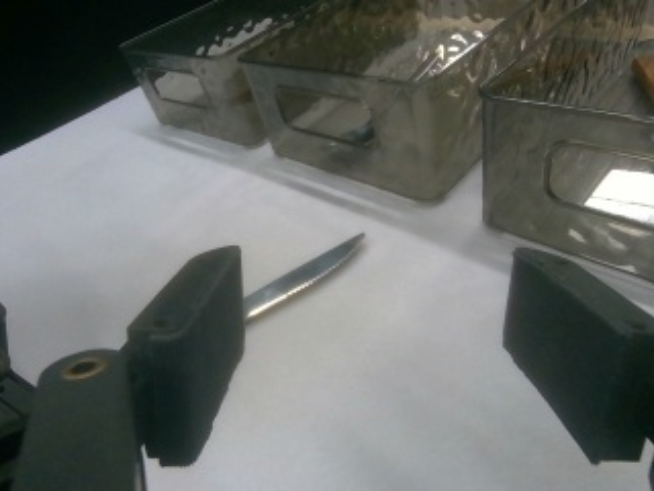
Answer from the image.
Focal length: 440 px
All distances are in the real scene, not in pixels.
Euclidean distance point x=389, y=399 to point x=436, y=131: 13.8 centimeters
range point x=456, y=240 to the serrated blade @ x=299, y=277: 8.7 centimeters
nearer item, the serrated blade @ x=299, y=277 vs point x=495, y=406: point x=495, y=406
depth to point x=456, y=240: 23.9 centimeters
